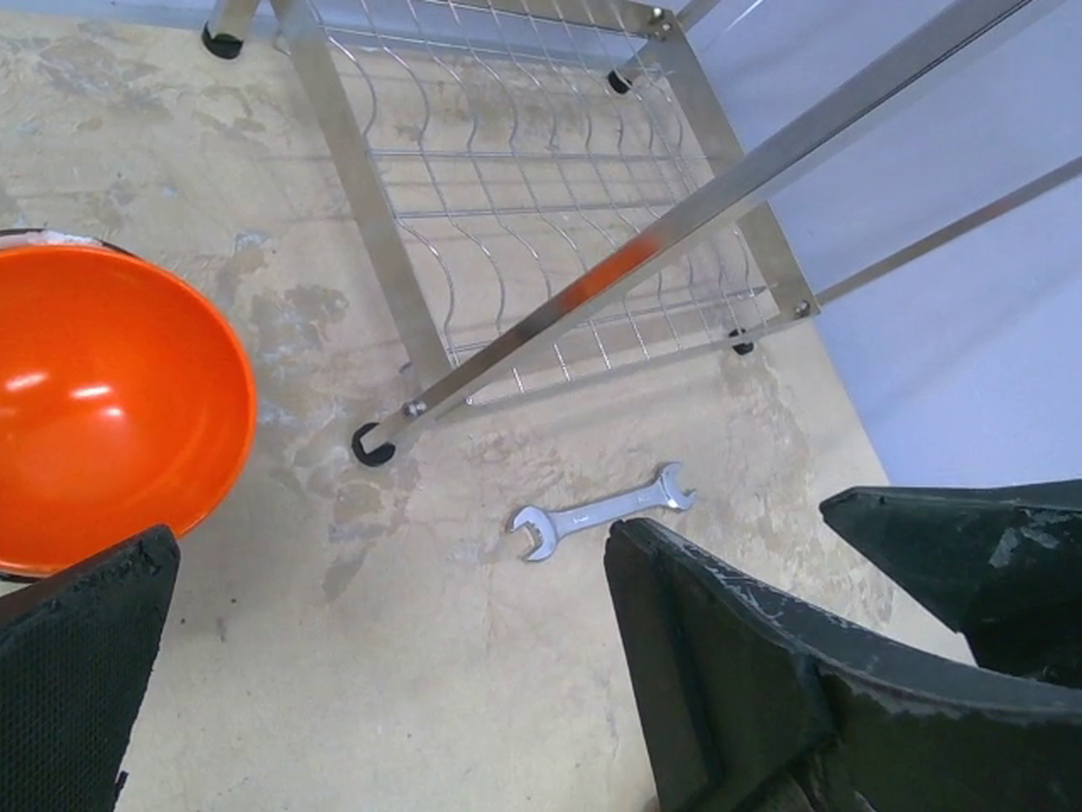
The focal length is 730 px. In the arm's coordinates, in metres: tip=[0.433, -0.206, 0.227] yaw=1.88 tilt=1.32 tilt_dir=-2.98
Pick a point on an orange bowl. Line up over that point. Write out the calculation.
Orange bowl: at (54, 389)
Where the gripper would land: (174, 653)
Offset right in the image ~ -0.069 m
Offset up in the image ~ 0.071 m
Image right, in the arm's axes = (cos(yaw), sin(yaw)) = (cos(1.88), sin(1.88)) = (-0.304, 0.953)
Image up, in the arm's axes = (-sin(yaw), cos(yaw)) = (-0.953, -0.304)
Move = offset right * image right + offset up * image up = -0.069 * (-0.304, 0.953) + 0.071 * (-0.953, -0.304) = (-0.047, -0.087) m
New position = tip + move = (0.433, -0.206) + (-0.047, -0.087) = (0.386, -0.293) m
Distance to move = sqrt((-0.047)**2 + (-0.087)**2) = 0.099 m
Lined up to begin with (within 0.02 m)? 0.099 >= 0.02, so no
